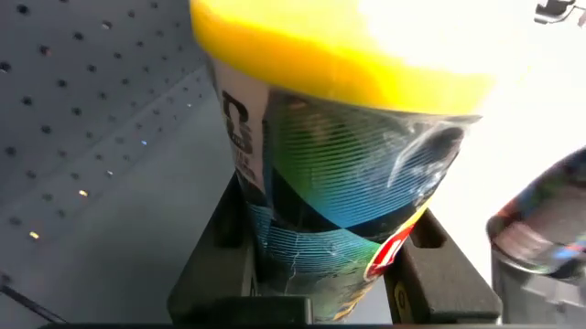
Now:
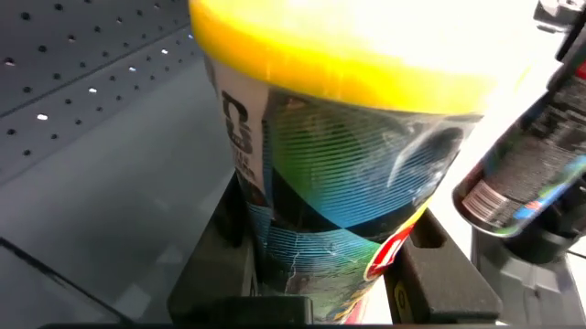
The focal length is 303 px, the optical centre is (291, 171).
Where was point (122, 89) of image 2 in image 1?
[146, 133]
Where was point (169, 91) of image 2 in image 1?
[192, 130]
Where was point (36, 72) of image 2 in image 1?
[69, 134]
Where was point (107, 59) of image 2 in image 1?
[133, 108]
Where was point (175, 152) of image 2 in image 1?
[207, 200]
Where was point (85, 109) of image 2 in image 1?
[113, 160]
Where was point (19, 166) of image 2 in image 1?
[55, 229]
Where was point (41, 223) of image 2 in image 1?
[85, 292]
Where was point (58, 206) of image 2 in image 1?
[99, 272]
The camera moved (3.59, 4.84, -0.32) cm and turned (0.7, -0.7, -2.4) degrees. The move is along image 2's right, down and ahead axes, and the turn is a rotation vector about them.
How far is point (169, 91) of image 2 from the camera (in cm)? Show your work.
In image 1: (192, 130)
Lens distortion: small
Corrected for the turn = (192, 130) rotated by (-0.7, 0.7, 2.4) degrees = (198, 130)
Shift in y = 130 - 91 = 39 px
Pixels from centre = 130 - 171 = -41 px
Depth = (focal length × move down - pixels from centre × move ahead) / shift = (303 × 4.84 - (-41) × (-0.32)) / 39 = (1466.52 - 13.12) / 39 = 1453.4 / 39 = 37.3 cm
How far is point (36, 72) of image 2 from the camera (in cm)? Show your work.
In image 1: (69, 134)
Lens distortion: small
Corrected for the turn = (69, 134) rotated by (-0.7, 0.7, 2.4) degrees = (77, 129)
Shift in y = 129 - 72 = 57 px
Pixels from centre = 129 - 171 = -42 px
Depth = (focal length × move down - pixels from centre × move ahead) / shift = (303 × 4.84 - (-42) × (-0.32)) / 57 = (1466.52 - 13.44) / 57 = 1453.08 / 57 = 25.5 cm
